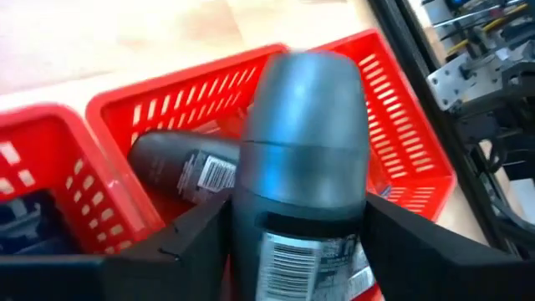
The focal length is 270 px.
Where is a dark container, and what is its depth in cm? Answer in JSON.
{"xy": [180, 170], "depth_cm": 13.5}
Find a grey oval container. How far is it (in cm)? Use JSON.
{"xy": [302, 159], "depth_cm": 7.8}
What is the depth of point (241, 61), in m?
0.147
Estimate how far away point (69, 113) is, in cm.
9.4
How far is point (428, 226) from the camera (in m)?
0.073
